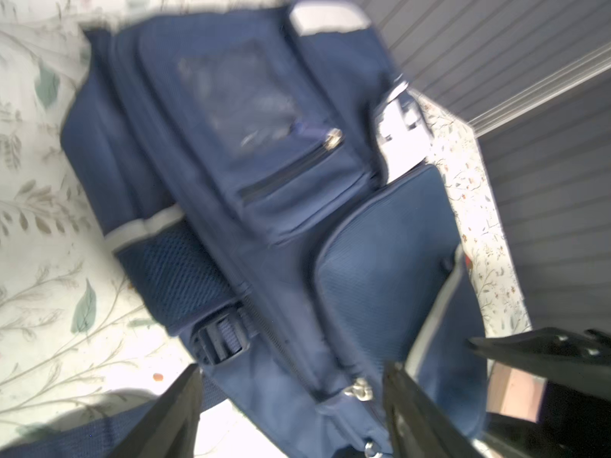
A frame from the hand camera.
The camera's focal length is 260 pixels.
Prompt: If the metal zip slider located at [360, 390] slid straight away from the gripper, which way would it move across this image, left or right?
Response: right

Prompt: Which way should the gripper move sideways to back away from the metal zip slider, right or left, from the camera's view?
Response: left

